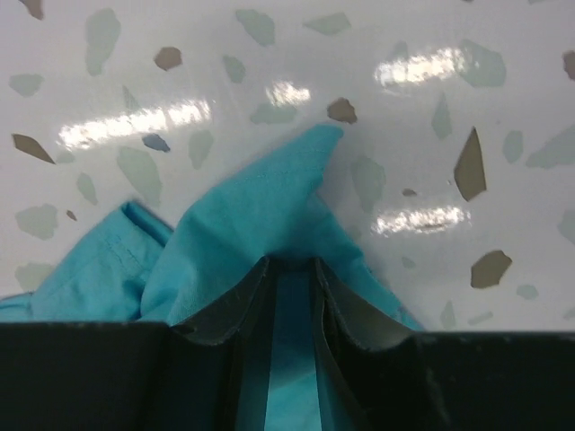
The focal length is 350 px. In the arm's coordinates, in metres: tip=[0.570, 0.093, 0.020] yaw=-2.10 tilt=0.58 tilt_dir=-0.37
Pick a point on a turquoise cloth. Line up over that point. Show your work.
Turquoise cloth: at (135, 269)
Spot straight below the gripper: (291, 263)
Offset right in the image ≈ -0.070 m
Offset up in the image ≈ -0.006 m
Image right, in the arm's axes = (cos(yaw), sin(yaw)) = (cos(-2.10), sin(-2.10)) = (-0.505, -0.863)
Image up, in the arm's axes = (-sin(yaw), cos(yaw)) = (0.863, -0.505)
Move = offset right * image right + offset up * image up = -0.070 * (-0.505, -0.863) + (-0.006) * (0.863, -0.505) = (0.030, 0.063) m
New position = tip + move = (0.570, 0.093) + (0.030, 0.063) = (0.600, 0.156) m
Length of the move = sqrt(0.030^2 + 0.063^2) = 0.070 m
Lined up before moving (within 0.02 m)? 0.070 >= 0.02, so no
